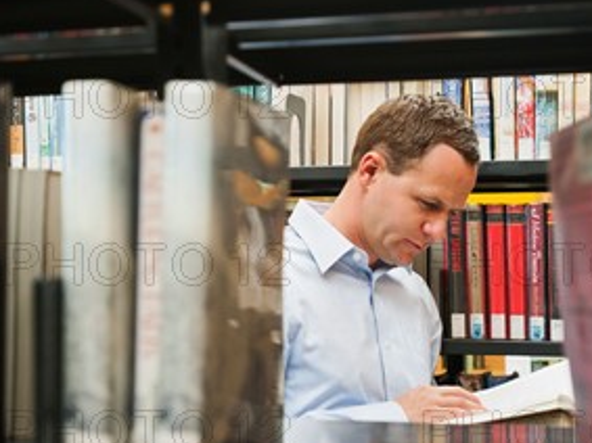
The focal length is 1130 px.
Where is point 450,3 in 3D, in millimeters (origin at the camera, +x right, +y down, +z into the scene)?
(138, -196, 1022)

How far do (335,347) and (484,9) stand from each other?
5.39ft

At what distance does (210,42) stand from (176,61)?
0.04 m

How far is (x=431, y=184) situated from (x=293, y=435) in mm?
1429

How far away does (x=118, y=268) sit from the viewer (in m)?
0.77

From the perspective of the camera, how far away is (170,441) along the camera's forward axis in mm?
758

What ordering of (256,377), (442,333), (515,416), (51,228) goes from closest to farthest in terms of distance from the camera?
1. (256,377)
2. (51,228)
3. (515,416)
4. (442,333)

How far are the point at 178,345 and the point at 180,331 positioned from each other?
1 cm

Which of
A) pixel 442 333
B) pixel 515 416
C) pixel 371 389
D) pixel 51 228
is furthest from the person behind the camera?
pixel 442 333

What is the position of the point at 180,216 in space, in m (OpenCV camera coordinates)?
(-0.08, 0.00, 0.76)

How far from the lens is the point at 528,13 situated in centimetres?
102

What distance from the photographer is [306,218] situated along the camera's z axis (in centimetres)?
266

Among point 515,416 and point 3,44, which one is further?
point 515,416

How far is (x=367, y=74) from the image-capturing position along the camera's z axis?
4.01ft

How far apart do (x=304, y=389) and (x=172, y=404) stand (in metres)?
1.78

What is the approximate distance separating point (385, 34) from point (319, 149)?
223 centimetres

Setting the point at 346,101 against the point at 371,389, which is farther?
the point at 346,101

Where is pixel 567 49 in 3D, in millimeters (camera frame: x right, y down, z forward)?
(261, -167, 1109)

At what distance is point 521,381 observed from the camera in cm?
209

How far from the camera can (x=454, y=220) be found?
317 centimetres

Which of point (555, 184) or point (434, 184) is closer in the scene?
point (555, 184)

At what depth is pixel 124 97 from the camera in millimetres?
783

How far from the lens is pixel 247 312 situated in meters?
0.86
